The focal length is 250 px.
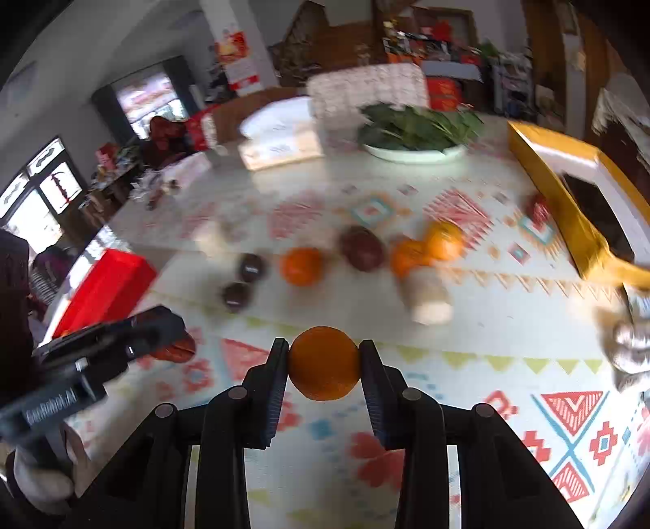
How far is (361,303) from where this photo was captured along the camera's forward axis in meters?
0.18

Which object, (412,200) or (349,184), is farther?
(349,184)

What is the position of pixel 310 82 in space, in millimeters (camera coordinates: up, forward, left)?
(696, 672, 37)

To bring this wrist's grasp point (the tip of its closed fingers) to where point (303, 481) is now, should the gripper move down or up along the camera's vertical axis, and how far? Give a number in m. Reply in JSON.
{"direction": "down", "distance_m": 0.082}

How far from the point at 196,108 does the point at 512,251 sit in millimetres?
7341

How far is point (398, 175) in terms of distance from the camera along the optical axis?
0.945ft

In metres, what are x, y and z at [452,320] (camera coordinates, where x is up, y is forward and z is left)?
(-0.027, 0.155, -0.091)

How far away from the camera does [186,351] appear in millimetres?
157

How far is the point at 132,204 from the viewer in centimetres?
65.3

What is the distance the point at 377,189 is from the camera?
27.7cm

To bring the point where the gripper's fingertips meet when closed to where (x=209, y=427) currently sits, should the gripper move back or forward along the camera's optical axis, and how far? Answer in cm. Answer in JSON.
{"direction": "back", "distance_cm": 7.0}

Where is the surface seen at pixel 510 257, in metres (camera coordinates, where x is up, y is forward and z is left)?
(0.020, 0.169, -0.163)

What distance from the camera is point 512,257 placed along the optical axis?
0.551 feet

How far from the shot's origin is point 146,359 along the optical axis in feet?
0.67

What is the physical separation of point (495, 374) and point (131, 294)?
382mm

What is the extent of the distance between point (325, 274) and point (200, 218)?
26.4 centimetres

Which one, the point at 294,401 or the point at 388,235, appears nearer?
the point at 294,401

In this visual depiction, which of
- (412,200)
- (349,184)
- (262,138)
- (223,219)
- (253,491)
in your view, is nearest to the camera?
(253,491)

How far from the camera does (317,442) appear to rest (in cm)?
12.8

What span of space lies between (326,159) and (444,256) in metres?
0.28

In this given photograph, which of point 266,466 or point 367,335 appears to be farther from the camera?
point 367,335

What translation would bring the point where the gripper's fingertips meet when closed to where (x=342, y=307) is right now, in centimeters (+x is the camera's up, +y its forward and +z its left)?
(1.7, 5.7, -1.5)

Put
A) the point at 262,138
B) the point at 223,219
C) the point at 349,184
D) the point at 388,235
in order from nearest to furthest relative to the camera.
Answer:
the point at 388,235, the point at 349,184, the point at 223,219, the point at 262,138

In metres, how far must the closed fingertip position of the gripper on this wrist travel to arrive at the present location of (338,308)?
0.06

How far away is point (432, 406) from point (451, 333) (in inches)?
3.79

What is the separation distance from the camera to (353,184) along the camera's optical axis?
0.30m

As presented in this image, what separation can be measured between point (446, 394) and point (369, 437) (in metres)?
0.05
